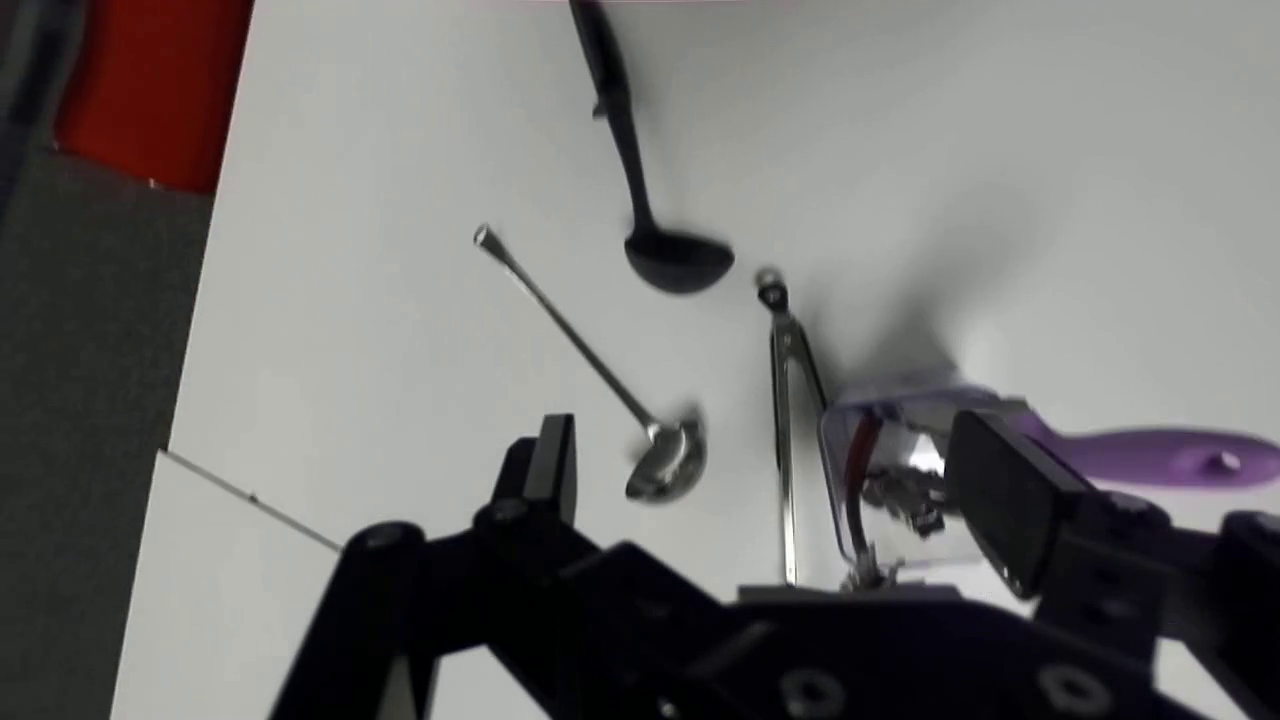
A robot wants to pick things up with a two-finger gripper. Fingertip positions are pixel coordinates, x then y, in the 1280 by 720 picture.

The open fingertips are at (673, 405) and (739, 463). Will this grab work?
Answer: No

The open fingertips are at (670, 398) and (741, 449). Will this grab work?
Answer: No

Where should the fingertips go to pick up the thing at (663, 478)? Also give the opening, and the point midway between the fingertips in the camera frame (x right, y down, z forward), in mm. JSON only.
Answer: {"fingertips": [[640, 436], [715, 502]], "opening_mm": 85, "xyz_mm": [42, 95, 589]}

